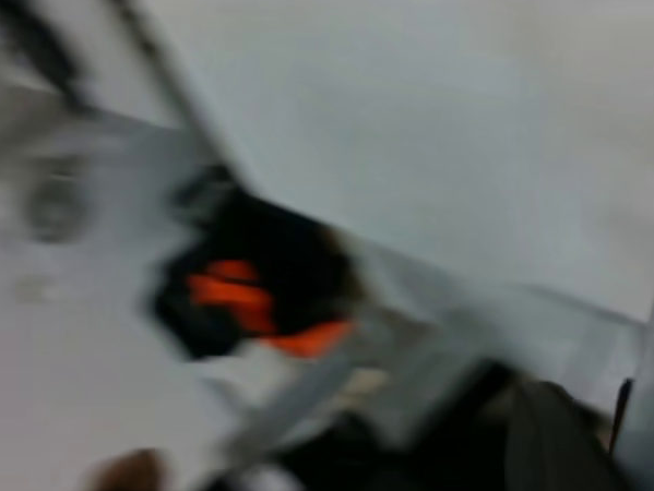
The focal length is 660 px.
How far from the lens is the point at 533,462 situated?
3.95 inches

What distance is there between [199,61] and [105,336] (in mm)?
1427

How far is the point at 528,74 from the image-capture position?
0.370 metres

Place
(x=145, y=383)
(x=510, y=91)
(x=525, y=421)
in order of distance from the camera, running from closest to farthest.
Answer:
(x=525, y=421) < (x=510, y=91) < (x=145, y=383)

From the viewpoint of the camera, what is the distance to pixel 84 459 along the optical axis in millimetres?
1701

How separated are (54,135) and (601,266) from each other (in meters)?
2.701

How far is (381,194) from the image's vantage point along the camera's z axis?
0.595 metres

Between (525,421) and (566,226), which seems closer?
(525,421)

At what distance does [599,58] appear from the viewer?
32.8 centimetres

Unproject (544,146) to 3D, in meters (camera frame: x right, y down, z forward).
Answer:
(0.129, -0.059, 0.397)

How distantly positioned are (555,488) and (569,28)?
0.292 m

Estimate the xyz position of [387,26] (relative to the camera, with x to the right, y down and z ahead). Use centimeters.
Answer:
(4.0, -14.4, 44.0)

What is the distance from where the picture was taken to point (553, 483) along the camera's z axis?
9.1 cm

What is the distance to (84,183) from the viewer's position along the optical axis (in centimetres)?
252.5

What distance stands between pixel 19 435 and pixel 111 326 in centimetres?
38.3

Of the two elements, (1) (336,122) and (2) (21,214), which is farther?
(2) (21,214)

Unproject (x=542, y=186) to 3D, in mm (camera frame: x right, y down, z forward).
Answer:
(135, -38, 421)

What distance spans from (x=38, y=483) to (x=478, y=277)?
154.6 cm

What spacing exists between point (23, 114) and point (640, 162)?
278.7cm

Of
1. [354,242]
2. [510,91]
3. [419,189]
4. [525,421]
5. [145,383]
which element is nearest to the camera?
[525,421]

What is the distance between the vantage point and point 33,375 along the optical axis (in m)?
1.994

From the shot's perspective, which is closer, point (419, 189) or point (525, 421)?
point (525, 421)

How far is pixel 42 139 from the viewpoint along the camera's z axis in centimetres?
275.0
